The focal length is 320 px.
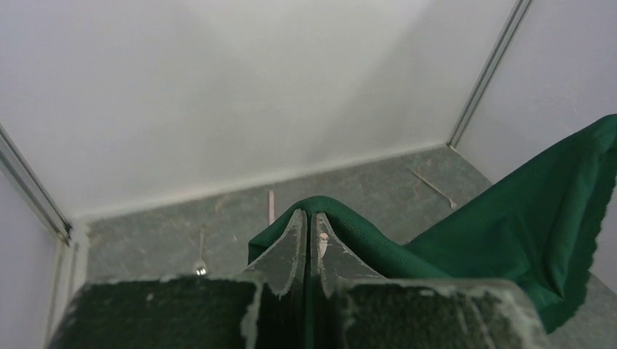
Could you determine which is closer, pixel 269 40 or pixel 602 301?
pixel 269 40

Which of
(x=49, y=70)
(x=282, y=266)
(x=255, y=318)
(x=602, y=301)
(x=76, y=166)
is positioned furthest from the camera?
(x=602, y=301)

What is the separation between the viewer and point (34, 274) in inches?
24.01

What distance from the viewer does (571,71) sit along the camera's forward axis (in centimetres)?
76.7

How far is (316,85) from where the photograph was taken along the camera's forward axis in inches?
30.14

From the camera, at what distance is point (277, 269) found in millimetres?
79

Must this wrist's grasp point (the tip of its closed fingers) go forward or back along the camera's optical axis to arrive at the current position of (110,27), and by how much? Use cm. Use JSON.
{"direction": "forward", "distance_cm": 37.6}

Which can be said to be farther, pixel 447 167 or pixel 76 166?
pixel 447 167

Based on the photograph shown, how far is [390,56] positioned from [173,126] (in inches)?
21.60

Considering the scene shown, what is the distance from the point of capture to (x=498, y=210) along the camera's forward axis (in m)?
0.40

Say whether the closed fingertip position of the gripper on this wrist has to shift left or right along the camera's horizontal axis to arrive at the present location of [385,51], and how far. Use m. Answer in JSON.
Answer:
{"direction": "right", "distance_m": 0.182}

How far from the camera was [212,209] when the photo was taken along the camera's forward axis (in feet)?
2.60

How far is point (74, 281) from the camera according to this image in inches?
24.62

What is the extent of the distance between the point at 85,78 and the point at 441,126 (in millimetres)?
990

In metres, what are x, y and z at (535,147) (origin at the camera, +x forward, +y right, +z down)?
(0.881, 0.628, -0.080)

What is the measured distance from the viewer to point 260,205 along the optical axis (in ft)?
2.69

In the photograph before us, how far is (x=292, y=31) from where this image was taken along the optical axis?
0.65 metres

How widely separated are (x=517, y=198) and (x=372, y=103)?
53.9 centimetres

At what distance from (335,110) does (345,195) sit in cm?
23.4

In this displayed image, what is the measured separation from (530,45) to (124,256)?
1139mm

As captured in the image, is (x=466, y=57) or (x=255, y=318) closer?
(x=255, y=318)

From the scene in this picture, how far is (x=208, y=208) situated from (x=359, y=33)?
55.9 centimetres

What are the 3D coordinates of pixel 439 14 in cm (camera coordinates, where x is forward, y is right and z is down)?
(76.7, 31.0, -39.7)

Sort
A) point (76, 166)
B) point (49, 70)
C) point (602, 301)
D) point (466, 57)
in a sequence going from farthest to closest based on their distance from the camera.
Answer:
1. point (466, 57)
2. point (602, 301)
3. point (76, 166)
4. point (49, 70)

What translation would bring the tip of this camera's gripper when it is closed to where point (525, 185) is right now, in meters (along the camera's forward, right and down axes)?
(0.256, 0.278, -0.005)

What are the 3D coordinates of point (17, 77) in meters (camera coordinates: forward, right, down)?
(0.520, -0.492, -0.164)

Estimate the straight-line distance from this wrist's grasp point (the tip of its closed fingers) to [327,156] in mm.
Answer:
805
